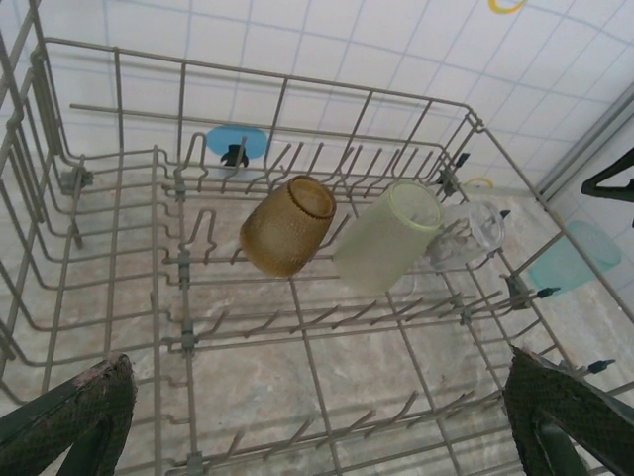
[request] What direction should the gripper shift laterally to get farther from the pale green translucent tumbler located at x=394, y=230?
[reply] left
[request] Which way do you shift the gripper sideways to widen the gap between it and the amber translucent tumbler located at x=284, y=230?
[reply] right
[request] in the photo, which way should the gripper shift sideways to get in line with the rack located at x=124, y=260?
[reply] left
